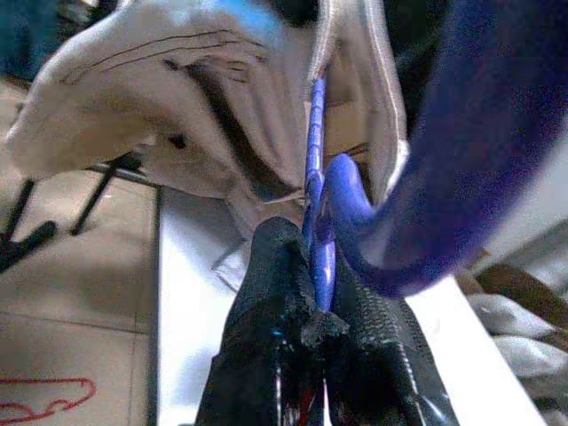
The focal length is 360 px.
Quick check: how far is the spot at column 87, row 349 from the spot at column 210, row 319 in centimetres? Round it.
I get 78 centimeters.

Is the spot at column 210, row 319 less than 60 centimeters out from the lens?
Yes

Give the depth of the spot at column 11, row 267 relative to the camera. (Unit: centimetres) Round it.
Close to 88 centimeters.

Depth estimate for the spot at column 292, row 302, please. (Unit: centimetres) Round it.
The spot at column 292, row 302 sits about 6 centimeters away.

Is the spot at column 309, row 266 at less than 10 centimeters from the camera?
Yes

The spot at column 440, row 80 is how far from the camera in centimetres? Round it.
Close to 5 centimeters.

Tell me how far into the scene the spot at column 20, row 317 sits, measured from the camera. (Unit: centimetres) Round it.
About 83 centimeters.

